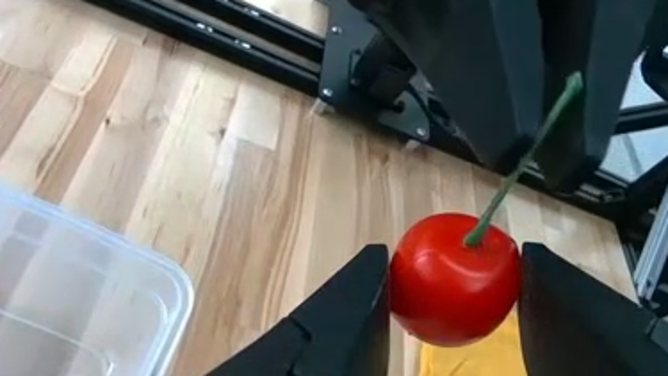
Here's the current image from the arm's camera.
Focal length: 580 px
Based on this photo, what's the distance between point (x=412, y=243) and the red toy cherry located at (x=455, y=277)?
1.1 cm
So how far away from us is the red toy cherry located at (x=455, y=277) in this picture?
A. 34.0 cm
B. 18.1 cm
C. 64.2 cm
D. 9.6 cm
D
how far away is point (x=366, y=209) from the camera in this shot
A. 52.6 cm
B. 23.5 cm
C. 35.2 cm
A
